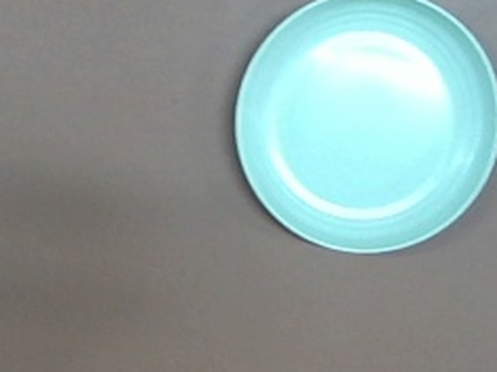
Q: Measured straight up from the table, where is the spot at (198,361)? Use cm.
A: 0.0 centimeters.
